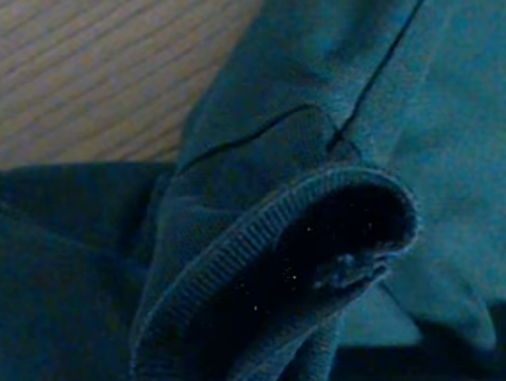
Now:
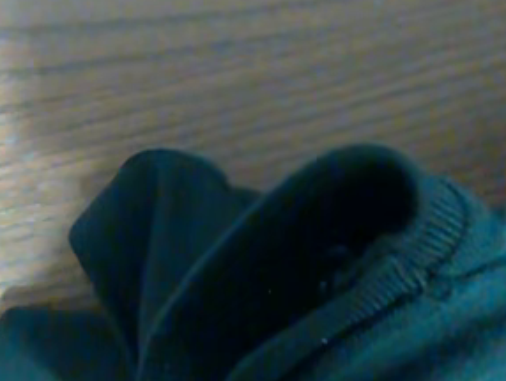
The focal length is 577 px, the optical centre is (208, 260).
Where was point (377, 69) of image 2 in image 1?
out of view
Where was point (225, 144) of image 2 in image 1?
out of view
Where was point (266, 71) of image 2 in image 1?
out of view
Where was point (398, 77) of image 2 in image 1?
out of view
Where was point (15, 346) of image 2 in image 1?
out of view
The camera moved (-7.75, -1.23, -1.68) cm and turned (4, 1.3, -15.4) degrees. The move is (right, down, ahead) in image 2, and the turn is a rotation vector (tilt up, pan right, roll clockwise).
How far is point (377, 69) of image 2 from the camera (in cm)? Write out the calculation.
Match in image 1: out of view, so can't triangulate
Depth ≈ 22.0 cm
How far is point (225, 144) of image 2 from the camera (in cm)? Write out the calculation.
Match in image 1: out of view, so can't triangulate
Depth ≈ 21.7 cm
